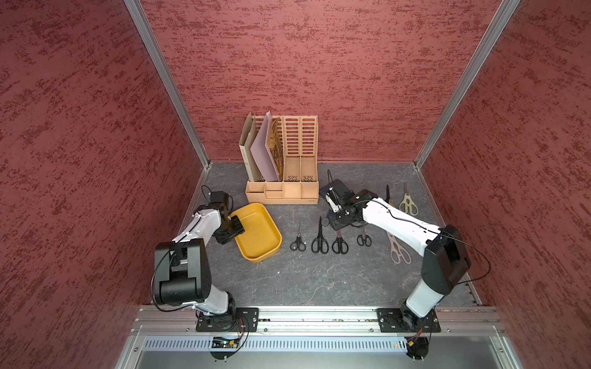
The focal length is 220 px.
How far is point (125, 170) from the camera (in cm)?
70.3
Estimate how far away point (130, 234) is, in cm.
73.1
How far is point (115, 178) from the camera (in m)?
0.67
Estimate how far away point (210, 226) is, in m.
0.59
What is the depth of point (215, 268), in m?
0.87
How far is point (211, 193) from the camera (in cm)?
76.2
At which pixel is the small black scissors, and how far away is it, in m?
(298, 244), 0.929 m
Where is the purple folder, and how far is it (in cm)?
(259, 149), 95.7 cm
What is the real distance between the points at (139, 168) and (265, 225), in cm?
51.0
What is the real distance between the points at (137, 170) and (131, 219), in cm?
16.4
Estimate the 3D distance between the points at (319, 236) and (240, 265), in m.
0.34
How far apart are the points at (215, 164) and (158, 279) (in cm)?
86.1
